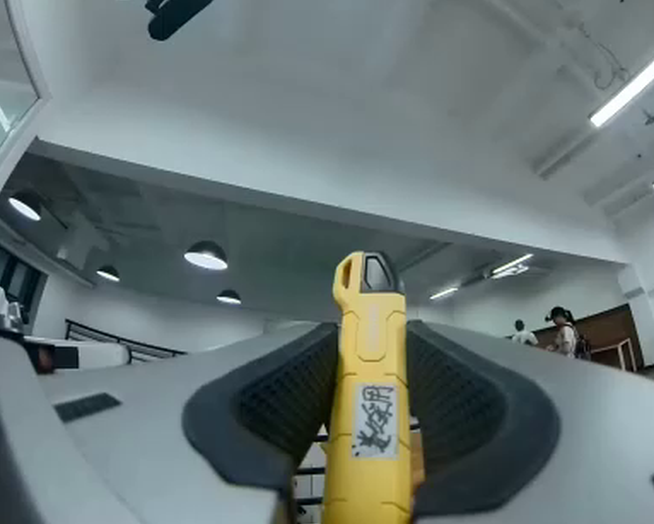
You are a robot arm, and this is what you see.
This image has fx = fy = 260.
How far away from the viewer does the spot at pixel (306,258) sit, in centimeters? Approximately 696.1 centimeters.
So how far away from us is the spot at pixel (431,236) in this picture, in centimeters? The spot at pixel (431,236) sits about 222.1 centimeters away.
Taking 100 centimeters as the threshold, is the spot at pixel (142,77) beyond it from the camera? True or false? true
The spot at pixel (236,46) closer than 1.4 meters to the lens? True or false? false
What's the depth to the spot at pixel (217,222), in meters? Estimated at 5.517 meters.
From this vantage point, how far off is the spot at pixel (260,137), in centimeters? Estimated at 189.2 centimeters.
